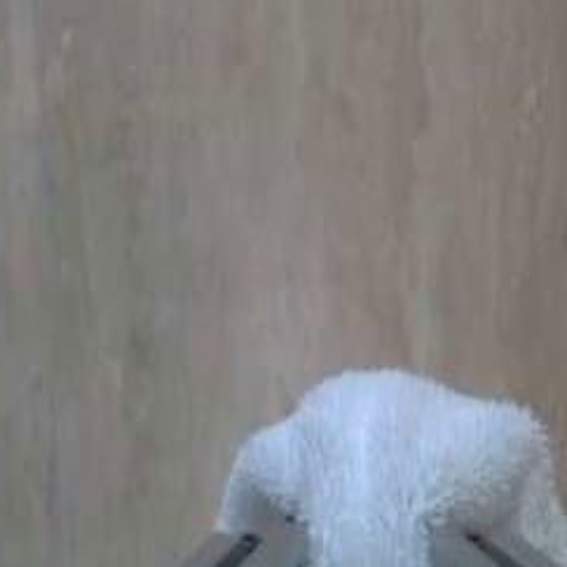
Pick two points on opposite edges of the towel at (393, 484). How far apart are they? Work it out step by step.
True size ≈ 7.8 cm
Endpoints: (228, 484), (556, 484)
Size in pixels = 556 - 228 = 328 px
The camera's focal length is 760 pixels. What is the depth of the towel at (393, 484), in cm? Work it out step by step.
Depth = focal length × true size / size in pixels = 760 × 7.8 / 328 = 18.1 cm
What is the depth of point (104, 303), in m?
0.237
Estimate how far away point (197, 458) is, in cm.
24.5
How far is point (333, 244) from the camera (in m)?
0.249
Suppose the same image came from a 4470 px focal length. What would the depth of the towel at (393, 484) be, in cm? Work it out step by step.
Depth = focal length × true size / size in pixels = 4470 × 7.8 / 328 = 106.3 cm
